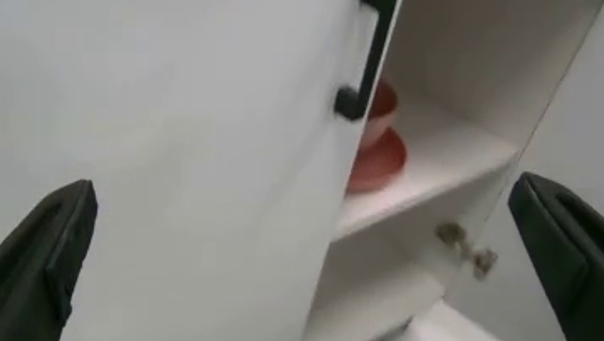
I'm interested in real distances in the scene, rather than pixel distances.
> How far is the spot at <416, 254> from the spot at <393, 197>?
34 centimeters
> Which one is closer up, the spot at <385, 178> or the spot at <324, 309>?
the spot at <385, 178>
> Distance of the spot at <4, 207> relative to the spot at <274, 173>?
19 centimeters
